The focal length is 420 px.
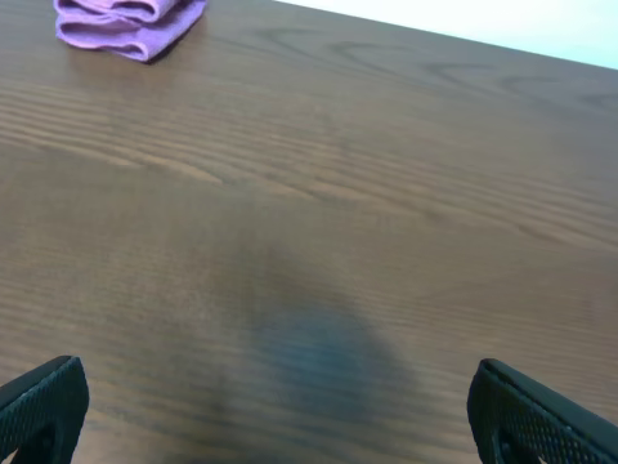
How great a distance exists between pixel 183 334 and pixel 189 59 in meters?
0.297

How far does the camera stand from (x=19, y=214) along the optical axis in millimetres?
258

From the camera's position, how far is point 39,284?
23.2cm

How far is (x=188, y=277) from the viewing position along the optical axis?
0.257 m

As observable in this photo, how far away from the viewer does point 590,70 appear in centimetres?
59.1

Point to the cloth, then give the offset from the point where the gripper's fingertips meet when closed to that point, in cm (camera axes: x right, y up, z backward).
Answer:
[128,23], offset (-16.1, 22.9, -28.2)

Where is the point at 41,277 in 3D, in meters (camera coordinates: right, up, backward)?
(-0.159, -0.027, -0.235)

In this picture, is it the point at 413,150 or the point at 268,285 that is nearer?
the point at 268,285

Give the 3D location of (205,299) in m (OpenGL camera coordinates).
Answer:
(-0.063, -0.041, -0.250)

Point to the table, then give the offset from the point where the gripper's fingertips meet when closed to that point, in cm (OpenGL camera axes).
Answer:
(401, 193), offset (8.3, 6.5, -25.4)

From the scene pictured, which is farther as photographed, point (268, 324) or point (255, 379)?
point (268, 324)

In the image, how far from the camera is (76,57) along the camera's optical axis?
1.239 ft

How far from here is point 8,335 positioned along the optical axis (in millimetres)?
211

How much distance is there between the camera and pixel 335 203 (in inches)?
12.85

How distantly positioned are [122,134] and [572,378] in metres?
0.360

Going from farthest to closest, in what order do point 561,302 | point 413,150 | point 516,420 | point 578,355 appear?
1. point 413,150
2. point 561,302
3. point 578,355
4. point 516,420

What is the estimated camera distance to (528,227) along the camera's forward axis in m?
0.355

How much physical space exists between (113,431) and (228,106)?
0.917 ft
